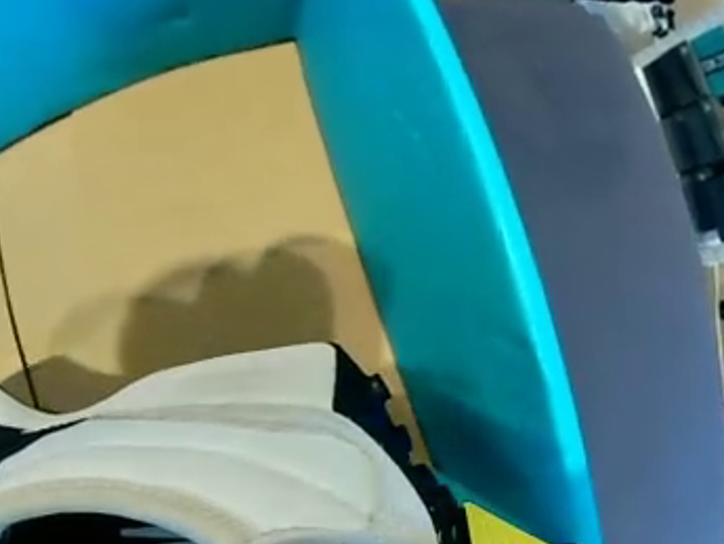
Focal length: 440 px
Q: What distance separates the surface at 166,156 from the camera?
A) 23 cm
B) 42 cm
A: A
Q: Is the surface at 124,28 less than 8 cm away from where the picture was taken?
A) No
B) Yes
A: A
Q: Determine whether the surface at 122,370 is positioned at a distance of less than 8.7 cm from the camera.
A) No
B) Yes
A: A
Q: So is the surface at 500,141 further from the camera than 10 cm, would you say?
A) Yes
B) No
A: A
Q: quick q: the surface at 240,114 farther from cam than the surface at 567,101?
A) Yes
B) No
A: B
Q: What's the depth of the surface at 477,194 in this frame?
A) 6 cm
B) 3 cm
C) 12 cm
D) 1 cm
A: C
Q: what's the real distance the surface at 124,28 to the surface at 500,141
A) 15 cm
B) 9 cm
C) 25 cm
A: C
